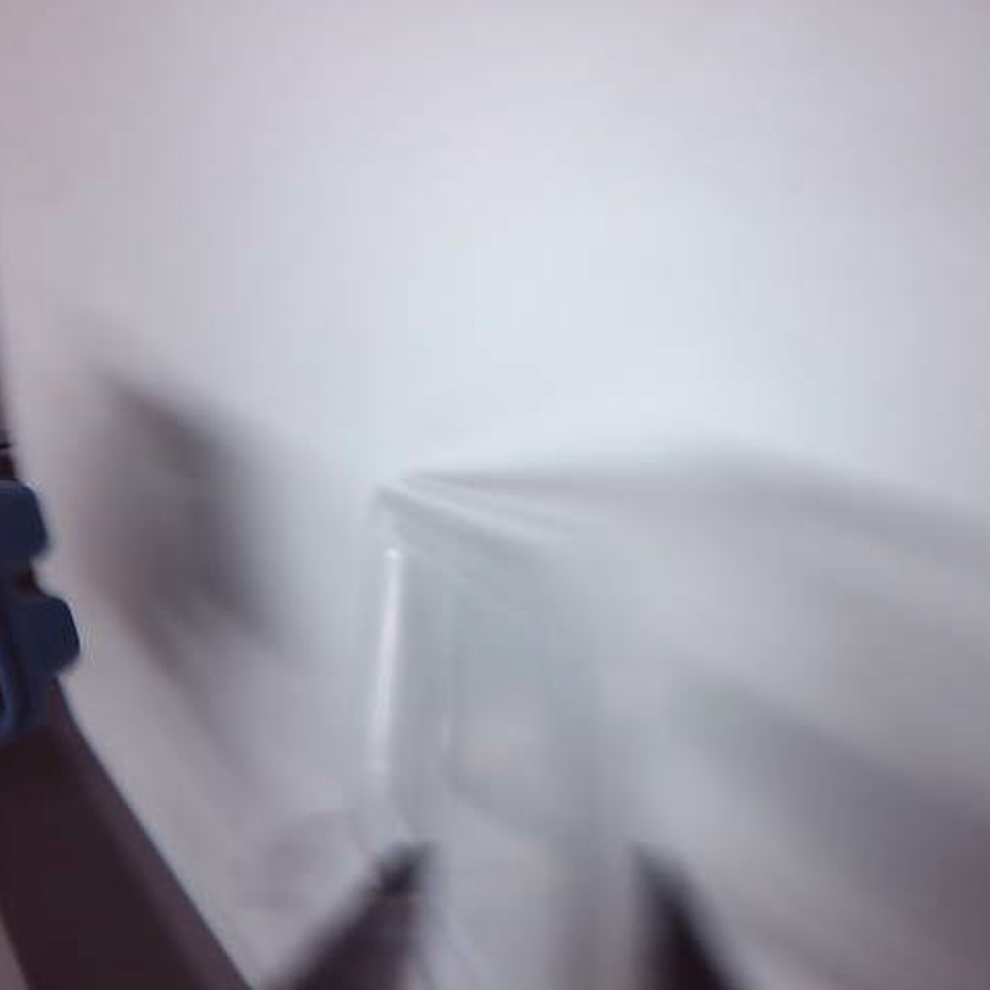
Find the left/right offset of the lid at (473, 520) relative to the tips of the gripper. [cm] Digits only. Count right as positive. -2.1
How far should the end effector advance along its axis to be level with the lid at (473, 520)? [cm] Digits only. 9.1
